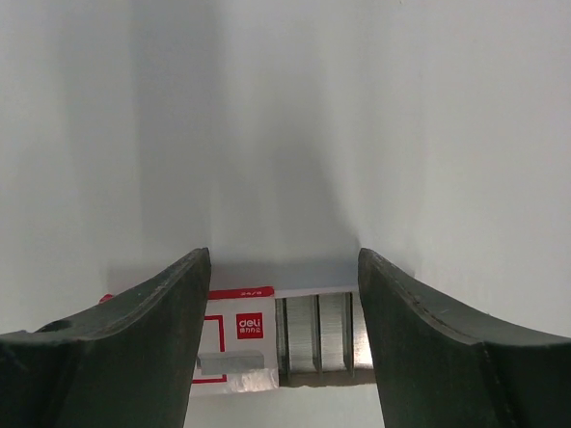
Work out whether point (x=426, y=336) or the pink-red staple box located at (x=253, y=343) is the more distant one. The pink-red staple box located at (x=253, y=343) is farther.
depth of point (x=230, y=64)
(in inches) It's roughly 5.3 in from the lens.
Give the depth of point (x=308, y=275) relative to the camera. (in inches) The depth is 5.7 in.
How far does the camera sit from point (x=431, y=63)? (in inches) Its depth is about 5.5 in.
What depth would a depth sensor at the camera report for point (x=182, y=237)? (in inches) Approximately 5.5 in.
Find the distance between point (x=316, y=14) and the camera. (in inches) 5.3 in.
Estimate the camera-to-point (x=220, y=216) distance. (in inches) Maybe 5.5 in.
